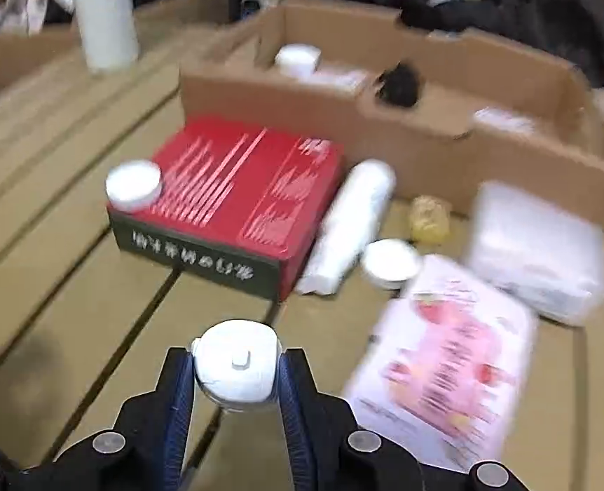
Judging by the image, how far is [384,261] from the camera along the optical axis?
231 mm

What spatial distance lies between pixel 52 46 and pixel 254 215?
0.581m

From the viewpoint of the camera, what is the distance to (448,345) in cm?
18.5

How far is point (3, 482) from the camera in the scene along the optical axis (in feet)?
0.179

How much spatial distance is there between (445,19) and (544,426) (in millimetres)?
587

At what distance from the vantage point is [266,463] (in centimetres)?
16.1

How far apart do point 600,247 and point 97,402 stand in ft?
0.920

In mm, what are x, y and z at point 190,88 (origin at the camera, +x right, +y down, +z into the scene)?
(-72, -105, 268)

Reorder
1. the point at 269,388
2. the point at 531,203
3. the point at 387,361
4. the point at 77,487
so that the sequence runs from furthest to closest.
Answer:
the point at 531,203
the point at 387,361
the point at 269,388
the point at 77,487

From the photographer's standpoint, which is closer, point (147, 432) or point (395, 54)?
point (147, 432)

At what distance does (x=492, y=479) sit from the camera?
68mm

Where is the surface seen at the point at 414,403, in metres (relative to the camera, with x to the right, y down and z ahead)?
(0.048, 0.064, 0.165)

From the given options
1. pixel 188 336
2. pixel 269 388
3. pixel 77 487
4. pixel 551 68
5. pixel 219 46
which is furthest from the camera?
pixel 551 68

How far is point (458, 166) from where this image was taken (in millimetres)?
248

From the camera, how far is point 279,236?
20.4 centimetres

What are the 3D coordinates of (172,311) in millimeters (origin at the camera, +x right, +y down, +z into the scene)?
(-65, 34, 211)

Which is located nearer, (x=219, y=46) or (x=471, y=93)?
(x=219, y=46)

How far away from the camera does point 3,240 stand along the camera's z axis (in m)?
0.235

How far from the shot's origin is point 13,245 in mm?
234

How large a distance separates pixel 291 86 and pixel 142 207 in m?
0.114

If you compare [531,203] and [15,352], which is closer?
[15,352]

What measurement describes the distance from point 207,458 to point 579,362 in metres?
0.203

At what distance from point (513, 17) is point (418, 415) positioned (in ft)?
2.443
